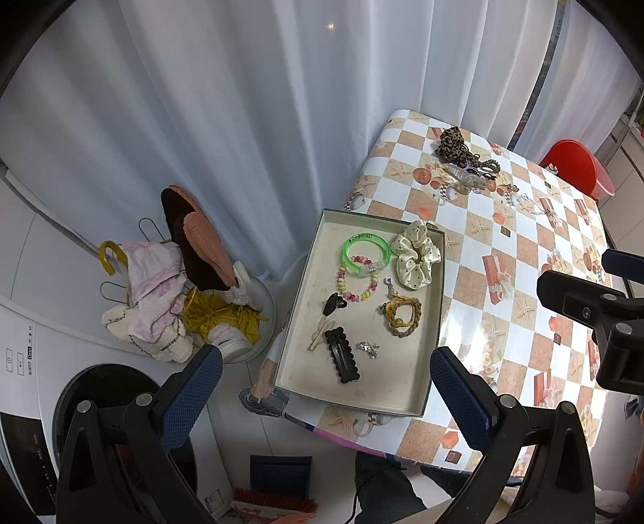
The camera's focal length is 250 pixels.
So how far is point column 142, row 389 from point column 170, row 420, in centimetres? They're about 66.9 cm apart.
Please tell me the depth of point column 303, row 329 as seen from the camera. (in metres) About 0.367 m.
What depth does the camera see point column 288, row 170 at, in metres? Around 0.592 m.
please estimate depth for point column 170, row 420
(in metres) 0.060 m from the camera.
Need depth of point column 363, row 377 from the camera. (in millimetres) Depth: 332 mm.
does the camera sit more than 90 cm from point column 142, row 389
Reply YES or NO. NO
